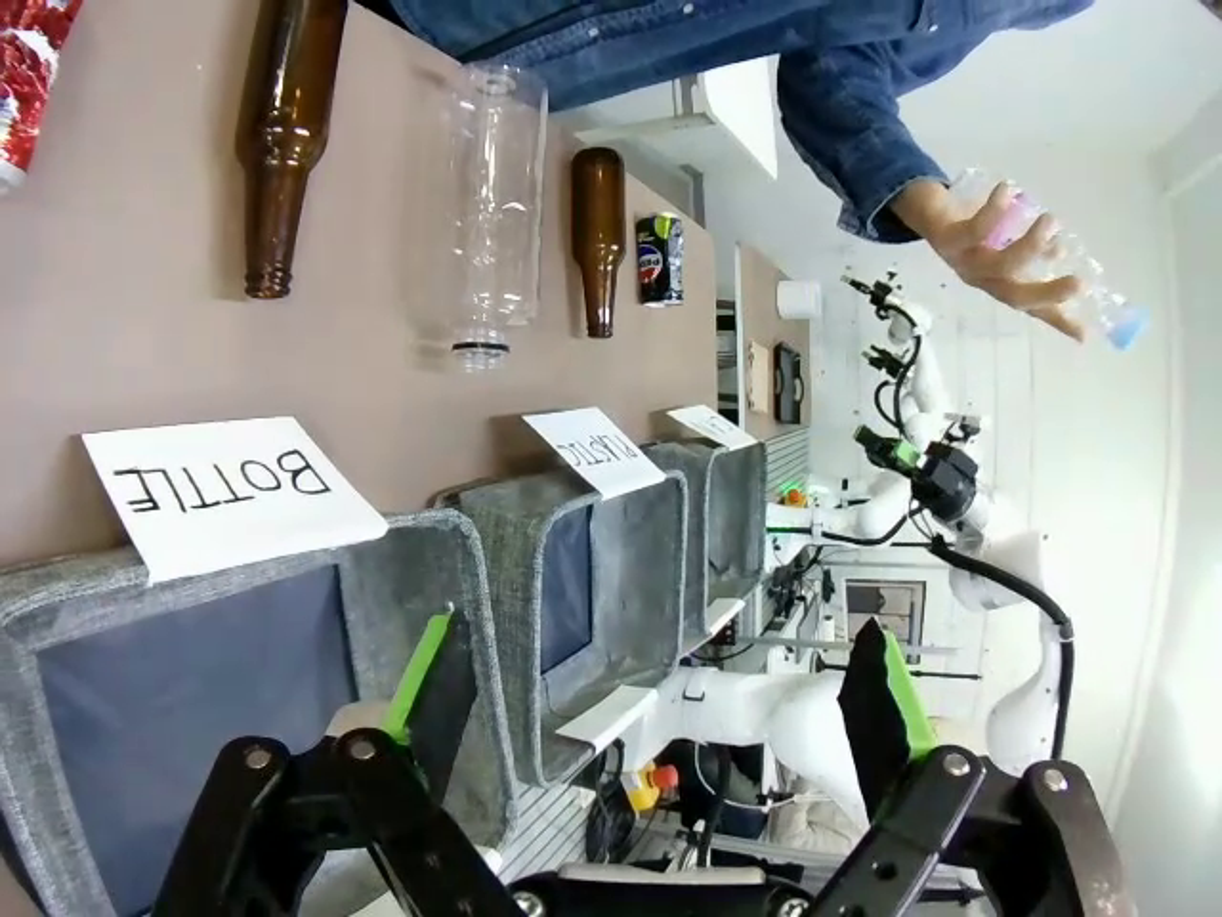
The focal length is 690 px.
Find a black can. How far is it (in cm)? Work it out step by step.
Position in the image: (659, 234)
Edge pixels: (659, 214), (659, 306)
Apparent span = 306 − 214 = 92 px
True span ≈ 11.4 cm
Depth = focal length × true span ÷ apparent span = 690 × 11.4 ÷ 92 = 85.5 cm
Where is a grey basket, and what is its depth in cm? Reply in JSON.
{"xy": [401, 577], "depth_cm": 42.5}
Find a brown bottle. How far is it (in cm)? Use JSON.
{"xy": [294, 48], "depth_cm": 30.2}
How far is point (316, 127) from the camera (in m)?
0.33
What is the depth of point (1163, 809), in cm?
235.8
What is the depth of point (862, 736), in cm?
12.5
